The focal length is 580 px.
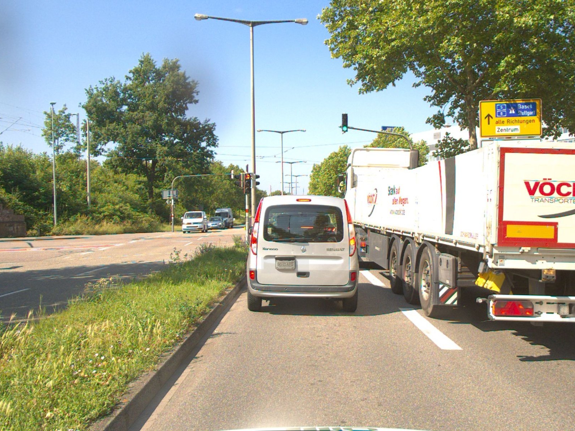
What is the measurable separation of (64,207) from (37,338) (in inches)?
1854

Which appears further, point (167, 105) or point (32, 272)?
point (167, 105)

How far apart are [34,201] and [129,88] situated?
28.7 meters

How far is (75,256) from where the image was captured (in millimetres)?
24787

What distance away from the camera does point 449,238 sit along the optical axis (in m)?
7.55

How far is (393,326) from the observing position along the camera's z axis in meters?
7.97

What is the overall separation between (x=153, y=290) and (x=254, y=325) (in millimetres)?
2134

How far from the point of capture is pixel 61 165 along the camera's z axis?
59148mm

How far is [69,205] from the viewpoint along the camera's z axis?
164ft

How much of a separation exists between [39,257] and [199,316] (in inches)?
807

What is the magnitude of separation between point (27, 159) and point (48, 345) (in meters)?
51.7

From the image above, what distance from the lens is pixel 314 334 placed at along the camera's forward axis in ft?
24.6

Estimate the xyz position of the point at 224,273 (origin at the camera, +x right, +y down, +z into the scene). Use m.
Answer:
(-1.35, 1.19, 12.55)

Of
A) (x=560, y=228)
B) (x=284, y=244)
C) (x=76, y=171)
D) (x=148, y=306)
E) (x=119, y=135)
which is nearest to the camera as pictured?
(x=560, y=228)

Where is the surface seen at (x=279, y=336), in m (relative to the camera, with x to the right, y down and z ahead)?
(-0.13, 1.71, 8.66)

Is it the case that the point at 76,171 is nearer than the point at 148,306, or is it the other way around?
the point at 148,306

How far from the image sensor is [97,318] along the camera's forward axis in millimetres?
6970

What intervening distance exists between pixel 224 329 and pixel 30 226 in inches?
1691

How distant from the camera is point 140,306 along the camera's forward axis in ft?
25.3

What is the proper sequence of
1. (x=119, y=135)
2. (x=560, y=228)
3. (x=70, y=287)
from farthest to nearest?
(x=119, y=135) → (x=70, y=287) → (x=560, y=228)

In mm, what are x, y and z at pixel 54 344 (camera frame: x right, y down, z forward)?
(-2230, 1182, 5615)

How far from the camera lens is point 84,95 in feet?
242

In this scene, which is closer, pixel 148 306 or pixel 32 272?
pixel 148 306
